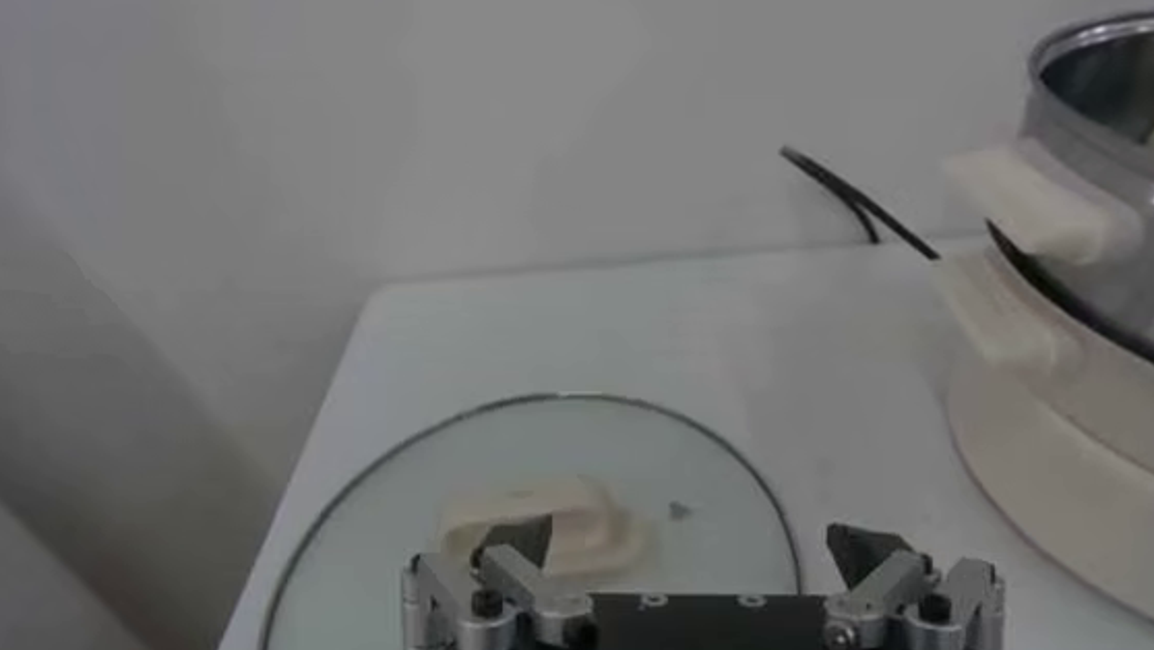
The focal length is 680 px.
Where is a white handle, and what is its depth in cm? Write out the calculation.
Location: (1057, 216)
Endpoints: (969, 154), (1113, 255)
Apparent size = sqrt((1113 - 969)**2 + (255 - 154)**2) = 176 px
Actual size ~ 7.6 cm
Distance = focal length * actual size / apparent size = 680 * 7.6 / 176 = 29.4 cm
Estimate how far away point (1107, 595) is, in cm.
35.0
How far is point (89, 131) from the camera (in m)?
0.497
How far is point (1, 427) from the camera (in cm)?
64.9
